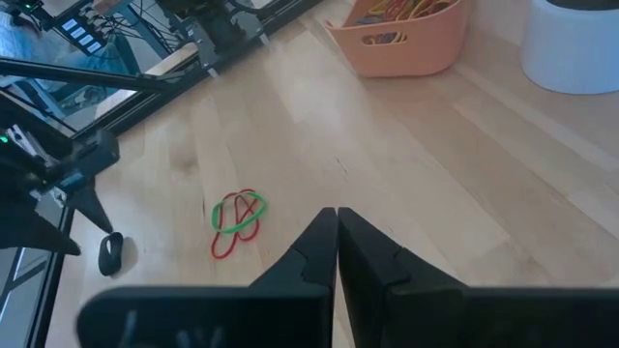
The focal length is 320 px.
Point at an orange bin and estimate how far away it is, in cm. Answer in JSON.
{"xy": [407, 39], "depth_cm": 30.3}
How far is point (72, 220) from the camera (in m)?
0.490
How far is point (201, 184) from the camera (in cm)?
40.0
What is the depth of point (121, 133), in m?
0.580
